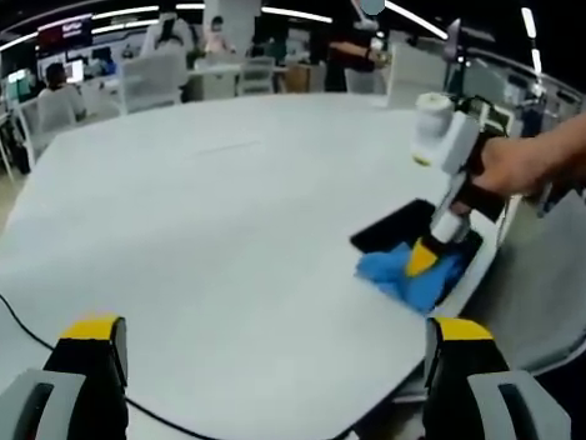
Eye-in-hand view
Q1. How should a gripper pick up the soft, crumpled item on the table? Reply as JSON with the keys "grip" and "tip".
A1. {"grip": "gentle pinch on a raised fold", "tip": "lift slowly so it doesn't snag on the dark object beneath it"}

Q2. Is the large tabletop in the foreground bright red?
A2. No, it's white.

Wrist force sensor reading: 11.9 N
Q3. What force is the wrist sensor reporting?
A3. The wrist sensor is reporting a force of 11.9 N.

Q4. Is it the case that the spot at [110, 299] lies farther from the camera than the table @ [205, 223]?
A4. no

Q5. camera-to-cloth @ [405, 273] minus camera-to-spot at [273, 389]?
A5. 9.5 cm

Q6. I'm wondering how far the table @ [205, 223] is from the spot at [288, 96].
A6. 113.0 cm

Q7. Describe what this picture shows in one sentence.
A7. In an office-like room, a hand holds a white and black device with a yellow tip over a crumpled blue cloth on a big white table, with two yellow-tipped gripper fingers in the foreground and people in the background.

